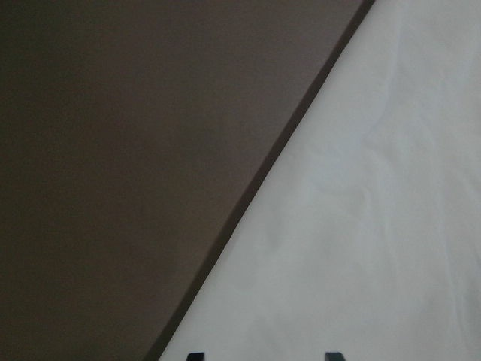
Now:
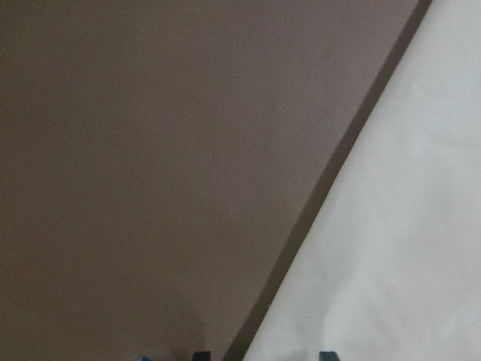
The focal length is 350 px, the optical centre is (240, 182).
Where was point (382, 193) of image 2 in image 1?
[277, 232]
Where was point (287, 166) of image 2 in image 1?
[200, 212]
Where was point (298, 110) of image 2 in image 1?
[211, 166]
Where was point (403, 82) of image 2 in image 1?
[298, 143]
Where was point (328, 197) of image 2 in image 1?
[232, 236]
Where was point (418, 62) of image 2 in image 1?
[312, 126]
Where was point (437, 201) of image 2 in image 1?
[321, 238]
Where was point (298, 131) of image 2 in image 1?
[210, 183]
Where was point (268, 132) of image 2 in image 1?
[185, 184]
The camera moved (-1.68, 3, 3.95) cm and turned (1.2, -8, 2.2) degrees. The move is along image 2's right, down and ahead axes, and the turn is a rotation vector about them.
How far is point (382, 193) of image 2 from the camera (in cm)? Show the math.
Same point in image 1: (277, 232)
Lens distortion: small
With the camera's turn undone = (277, 232) rotated by (-1.2, 8, -2.2) degrees = (330, 238)
Disparity in x = 330 - 382 = -52 px
Pixels from centre = 330 - 240 = 90 px
Depth = (focal length * move right - pixels from centre * move ahead) / disparity = (350 * (-1.68) - 90 * 3.95) / (-52) = (-588 - 355.5) / (-52) = -943.5 / (-52) = 18.1 cm
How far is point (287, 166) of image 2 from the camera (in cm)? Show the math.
Same point in image 1: (200, 212)
Lens distortion: small
With the camera's turn undone = (200, 212) rotated by (-1.2, 8, -2.2) degrees = (250, 220)
Disparity in y = 220 - 166 = 54 px
Pixels from centre = 220 - 182 = 38 px
Depth = (focal length * move down - pixels from centre * move ahead) / disparity = (350 * 3 - 38 * 3.95) / 54 = (1050 - 150.1) / 54 = 899.9 / 54 = 16.7 cm
